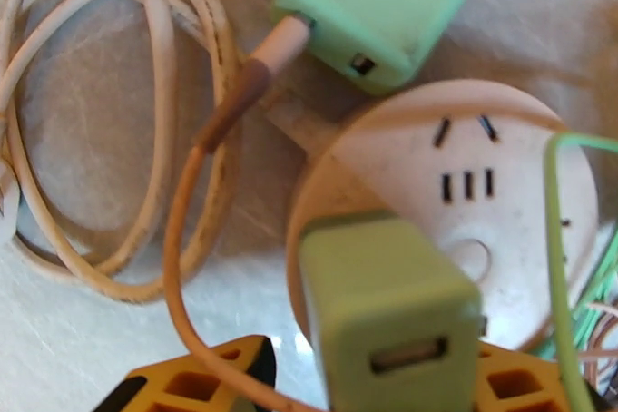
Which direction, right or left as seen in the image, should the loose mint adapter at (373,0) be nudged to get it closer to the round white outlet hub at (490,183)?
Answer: right
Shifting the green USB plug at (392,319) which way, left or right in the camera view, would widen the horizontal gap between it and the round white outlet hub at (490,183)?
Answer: left
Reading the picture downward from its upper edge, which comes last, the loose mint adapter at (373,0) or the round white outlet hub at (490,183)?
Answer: the round white outlet hub
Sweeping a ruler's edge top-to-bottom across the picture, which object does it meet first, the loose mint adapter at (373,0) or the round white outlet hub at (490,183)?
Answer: the loose mint adapter
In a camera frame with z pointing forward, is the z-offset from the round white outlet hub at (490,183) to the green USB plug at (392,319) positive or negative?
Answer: negative
